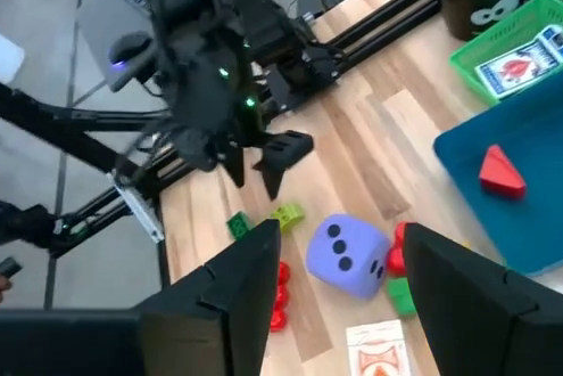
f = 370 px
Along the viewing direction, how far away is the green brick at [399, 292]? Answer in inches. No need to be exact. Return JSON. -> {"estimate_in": 17}
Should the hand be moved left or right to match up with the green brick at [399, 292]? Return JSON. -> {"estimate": "right"}
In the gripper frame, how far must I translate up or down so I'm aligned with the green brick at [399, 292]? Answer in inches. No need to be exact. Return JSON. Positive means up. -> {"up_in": -9}
